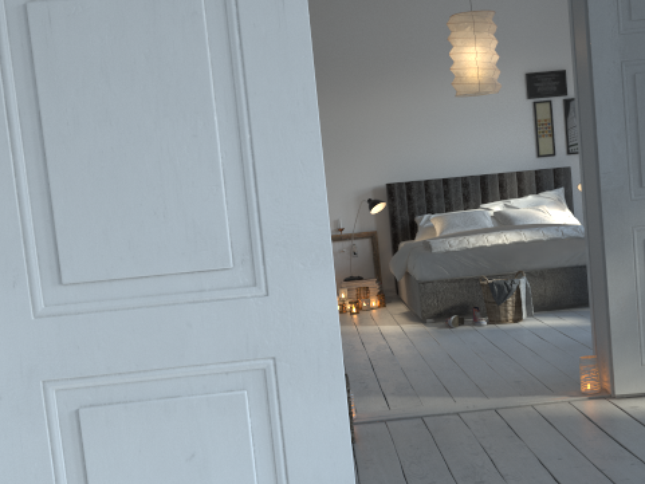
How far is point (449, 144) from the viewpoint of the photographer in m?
10.8

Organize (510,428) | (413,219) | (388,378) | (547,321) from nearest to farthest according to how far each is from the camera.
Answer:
(510,428) < (388,378) < (547,321) < (413,219)

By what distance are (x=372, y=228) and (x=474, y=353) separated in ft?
12.8

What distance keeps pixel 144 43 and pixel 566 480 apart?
2.45m

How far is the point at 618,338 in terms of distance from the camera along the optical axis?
206 inches

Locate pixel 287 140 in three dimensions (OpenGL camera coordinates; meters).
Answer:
(-0.06, 0.18, -2.15)

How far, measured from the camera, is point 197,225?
2152mm

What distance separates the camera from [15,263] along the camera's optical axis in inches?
84.7

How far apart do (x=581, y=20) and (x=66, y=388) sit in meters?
3.75

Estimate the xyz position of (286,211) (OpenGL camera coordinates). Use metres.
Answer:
(-0.06, 0.05, -2.15)

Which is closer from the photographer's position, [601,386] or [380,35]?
[601,386]

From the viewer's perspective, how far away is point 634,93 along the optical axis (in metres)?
5.17

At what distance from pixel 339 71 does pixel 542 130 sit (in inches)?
75.2

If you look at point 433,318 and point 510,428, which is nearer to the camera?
point 510,428

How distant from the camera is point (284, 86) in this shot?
2.15 metres

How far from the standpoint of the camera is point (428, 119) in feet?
35.5

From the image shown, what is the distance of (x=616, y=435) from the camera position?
4.56 metres

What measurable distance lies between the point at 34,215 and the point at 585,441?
9.60 ft

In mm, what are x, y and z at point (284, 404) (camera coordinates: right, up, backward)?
(-69, -297, -2170)

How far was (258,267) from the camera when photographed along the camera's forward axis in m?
2.16

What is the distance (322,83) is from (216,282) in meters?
8.76

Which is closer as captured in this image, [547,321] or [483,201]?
[547,321]

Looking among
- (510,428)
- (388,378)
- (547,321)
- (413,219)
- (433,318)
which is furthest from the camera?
(413,219)
